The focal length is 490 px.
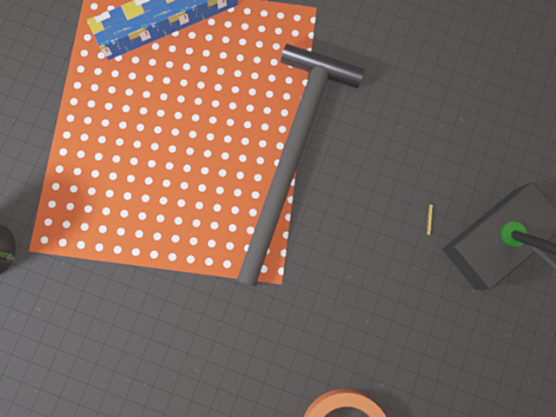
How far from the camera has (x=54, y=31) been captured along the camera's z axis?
0.677 metres

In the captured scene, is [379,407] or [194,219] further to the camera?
[194,219]

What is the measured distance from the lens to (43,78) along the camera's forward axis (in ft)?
2.181

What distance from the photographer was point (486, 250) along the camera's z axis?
23.33 inches

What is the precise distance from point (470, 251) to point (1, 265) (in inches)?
22.20

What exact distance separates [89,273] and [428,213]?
440mm

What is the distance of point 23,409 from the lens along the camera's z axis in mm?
593

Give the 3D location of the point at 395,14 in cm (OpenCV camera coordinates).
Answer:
(16.5, -27.3, 69.5)

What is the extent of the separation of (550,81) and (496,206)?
0.669 feet

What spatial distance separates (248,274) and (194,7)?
13.93 inches

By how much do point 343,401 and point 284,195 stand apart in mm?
257

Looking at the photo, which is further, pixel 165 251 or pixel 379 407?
pixel 165 251

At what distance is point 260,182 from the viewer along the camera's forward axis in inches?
25.48

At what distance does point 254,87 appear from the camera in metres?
0.670

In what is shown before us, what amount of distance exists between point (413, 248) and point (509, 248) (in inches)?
4.40

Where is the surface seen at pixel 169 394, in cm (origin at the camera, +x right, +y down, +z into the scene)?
(-13.1, 22.6, 60.0)

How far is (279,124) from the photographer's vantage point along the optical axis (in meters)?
0.661

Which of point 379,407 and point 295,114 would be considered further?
point 295,114

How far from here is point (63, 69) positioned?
0.668m

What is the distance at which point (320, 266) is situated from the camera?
0.631 metres

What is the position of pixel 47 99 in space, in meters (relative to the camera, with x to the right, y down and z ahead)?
(-0.308, -0.146, 0.660)
